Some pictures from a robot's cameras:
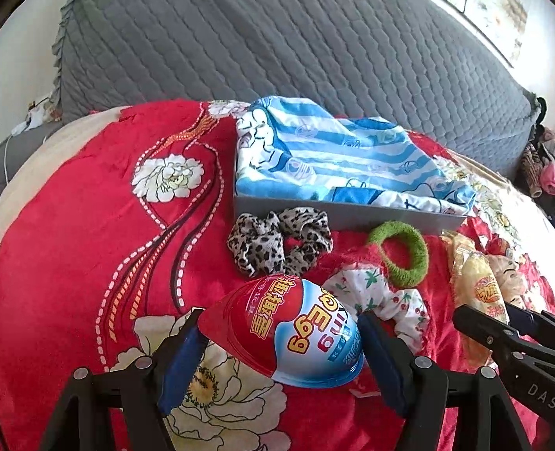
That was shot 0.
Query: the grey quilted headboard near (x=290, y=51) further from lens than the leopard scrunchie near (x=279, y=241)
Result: Yes.
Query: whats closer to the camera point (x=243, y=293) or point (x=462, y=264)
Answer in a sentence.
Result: When point (x=243, y=293) and point (x=462, y=264) are compared by distance to the camera, the closer is point (x=243, y=293).
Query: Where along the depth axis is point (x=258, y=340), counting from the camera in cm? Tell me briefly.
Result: The range from the camera to point (x=258, y=340) is 8.5 centimetres.
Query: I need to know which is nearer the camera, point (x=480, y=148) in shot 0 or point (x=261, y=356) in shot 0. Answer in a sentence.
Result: Of point (x=480, y=148) in shot 0 and point (x=261, y=356) in shot 0, the camera is closer to point (x=261, y=356) in shot 0.
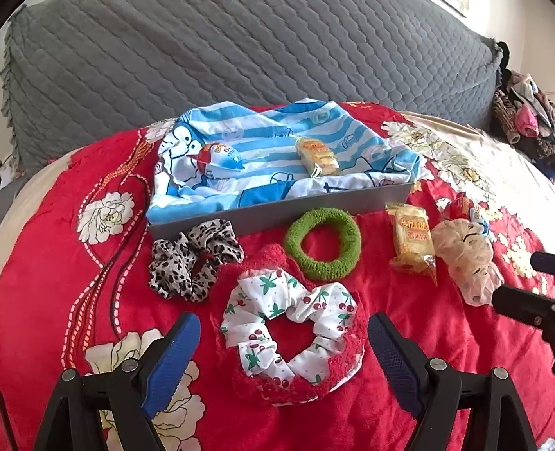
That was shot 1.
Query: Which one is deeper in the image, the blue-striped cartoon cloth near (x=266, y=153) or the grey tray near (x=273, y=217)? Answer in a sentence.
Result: Depth comparison of the grey tray near (x=273, y=217) and the blue-striped cartoon cloth near (x=266, y=153): the farther is the blue-striped cartoon cloth.
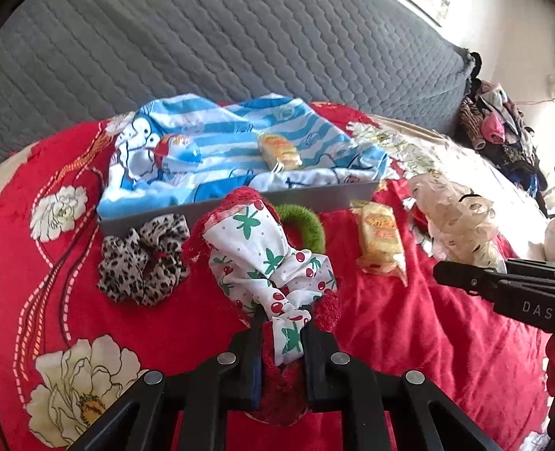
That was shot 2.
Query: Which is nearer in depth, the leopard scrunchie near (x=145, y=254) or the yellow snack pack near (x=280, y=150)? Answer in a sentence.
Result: Between the leopard scrunchie near (x=145, y=254) and the yellow snack pack near (x=280, y=150), the one that comes first in depth is the leopard scrunchie.
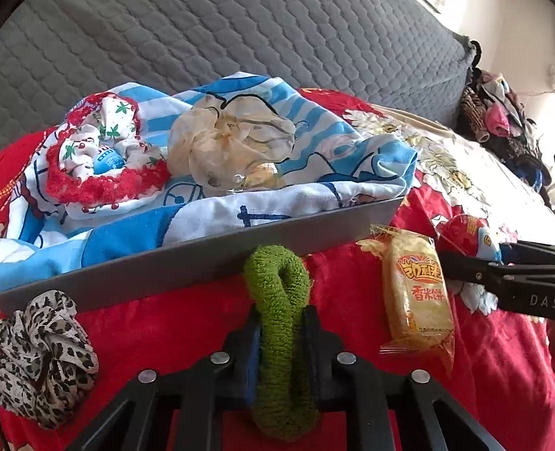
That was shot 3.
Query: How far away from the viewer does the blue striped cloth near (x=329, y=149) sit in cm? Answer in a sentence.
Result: Looking through the camera, the blue striped cloth near (x=329, y=149) is about 18.2 centimetres away.
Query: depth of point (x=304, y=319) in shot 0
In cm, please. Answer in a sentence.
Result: Seen from the camera, point (x=304, y=319) in shot 0 lies at a depth of 8.5 centimetres.
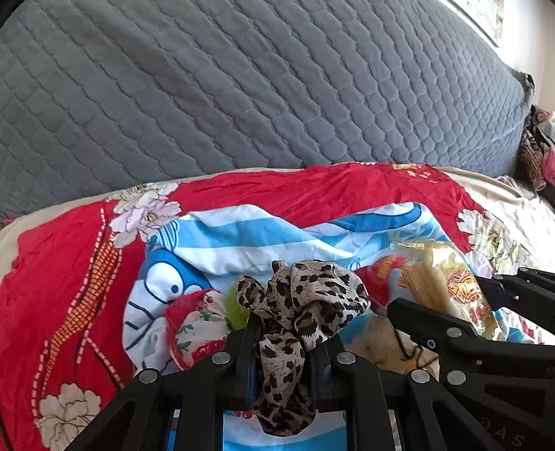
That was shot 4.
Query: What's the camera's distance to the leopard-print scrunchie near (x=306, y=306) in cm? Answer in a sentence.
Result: From where the picture was taken, the leopard-print scrunchie near (x=306, y=306) is about 8.7 centimetres away.
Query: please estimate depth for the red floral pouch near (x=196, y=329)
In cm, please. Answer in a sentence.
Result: The camera is separated from the red floral pouch near (x=196, y=329) by 12.5 centimetres.
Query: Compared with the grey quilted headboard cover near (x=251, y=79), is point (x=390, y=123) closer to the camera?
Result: No.
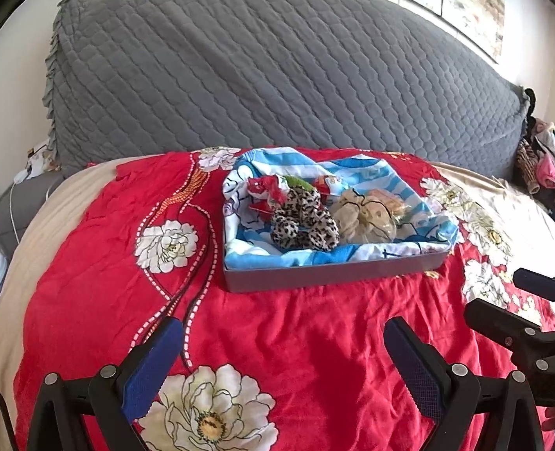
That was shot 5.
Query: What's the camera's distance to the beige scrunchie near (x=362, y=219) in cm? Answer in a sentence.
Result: From the lens, the beige scrunchie near (x=362, y=219) is about 29.2 centimetres away.
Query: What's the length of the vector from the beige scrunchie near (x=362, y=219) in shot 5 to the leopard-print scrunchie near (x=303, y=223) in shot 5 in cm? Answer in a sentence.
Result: Measured point to point, the beige scrunchie near (x=362, y=219) in shot 5 and the leopard-print scrunchie near (x=303, y=223) in shot 5 are 8.0 centimetres apart.
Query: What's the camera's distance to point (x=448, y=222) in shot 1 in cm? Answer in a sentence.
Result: From the lens, point (x=448, y=222) in shot 1 is about 21.2 centimetres away.
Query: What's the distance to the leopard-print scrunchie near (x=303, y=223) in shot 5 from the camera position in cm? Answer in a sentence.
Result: In camera coordinates, the leopard-print scrunchie near (x=303, y=223) in shot 5 has a depth of 27.4 centimetres.
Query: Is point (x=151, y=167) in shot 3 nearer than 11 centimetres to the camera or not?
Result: No.
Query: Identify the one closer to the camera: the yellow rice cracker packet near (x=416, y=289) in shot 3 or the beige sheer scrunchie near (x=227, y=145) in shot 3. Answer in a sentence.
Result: Between the beige sheer scrunchie near (x=227, y=145) in shot 3 and the yellow rice cracker packet near (x=416, y=289) in shot 3, the nearer to the camera turns out to be the yellow rice cracker packet.
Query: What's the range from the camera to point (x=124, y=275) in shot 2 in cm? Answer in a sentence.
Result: In camera coordinates, point (x=124, y=275) in shot 2 has a depth of 14.1 centimetres.
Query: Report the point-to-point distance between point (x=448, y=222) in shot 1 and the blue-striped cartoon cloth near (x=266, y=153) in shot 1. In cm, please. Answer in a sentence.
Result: A string stretched from point (x=448, y=222) in shot 1 to the blue-striped cartoon cloth near (x=266, y=153) in shot 1 would measure 26.2 centimetres.
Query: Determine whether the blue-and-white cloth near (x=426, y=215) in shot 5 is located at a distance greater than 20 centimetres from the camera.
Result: Yes.
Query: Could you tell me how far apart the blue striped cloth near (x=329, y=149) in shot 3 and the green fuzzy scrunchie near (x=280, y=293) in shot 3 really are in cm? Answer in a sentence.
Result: Taking depth into account, the blue striped cloth near (x=329, y=149) in shot 3 and the green fuzzy scrunchie near (x=280, y=293) in shot 3 are 12.6 centimetres apart.
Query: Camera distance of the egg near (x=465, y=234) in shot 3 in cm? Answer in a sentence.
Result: The camera is separated from the egg near (x=465, y=234) in shot 3 by 14.1 centimetres.
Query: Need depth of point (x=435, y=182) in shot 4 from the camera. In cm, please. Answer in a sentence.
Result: From the lens, point (x=435, y=182) in shot 4 is about 37.7 centimetres away.
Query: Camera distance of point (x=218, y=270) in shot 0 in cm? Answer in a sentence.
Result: Seen from the camera, point (x=218, y=270) in shot 0 lies at a depth of 19.4 centimetres.
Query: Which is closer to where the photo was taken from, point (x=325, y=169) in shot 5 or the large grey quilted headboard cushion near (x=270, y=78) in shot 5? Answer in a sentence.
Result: Of point (x=325, y=169) in shot 5 and the large grey quilted headboard cushion near (x=270, y=78) in shot 5, the camera is closer to point (x=325, y=169) in shot 5.
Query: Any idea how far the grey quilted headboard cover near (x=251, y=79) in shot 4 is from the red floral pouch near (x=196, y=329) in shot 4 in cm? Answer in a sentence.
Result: The red floral pouch near (x=196, y=329) in shot 4 lies at a distance from the grey quilted headboard cover near (x=251, y=79) in shot 4 of about 37.7 centimetres.
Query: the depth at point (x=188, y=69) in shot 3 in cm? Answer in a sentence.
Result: From where the picture was taken, point (x=188, y=69) in shot 3 is about 41.3 centimetres away.
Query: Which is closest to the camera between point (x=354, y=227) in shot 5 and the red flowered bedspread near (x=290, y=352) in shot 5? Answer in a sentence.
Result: For point (x=354, y=227) in shot 5 versus the red flowered bedspread near (x=290, y=352) in shot 5, closer to the camera is the red flowered bedspread near (x=290, y=352) in shot 5.
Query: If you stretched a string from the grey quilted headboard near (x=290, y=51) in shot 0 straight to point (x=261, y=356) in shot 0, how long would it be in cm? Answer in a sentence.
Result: The vector from the grey quilted headboard near (x=290, y=51) in shot 0 to point (x=261, y=356) in shot 0 has a length of 64.5 centimetres.
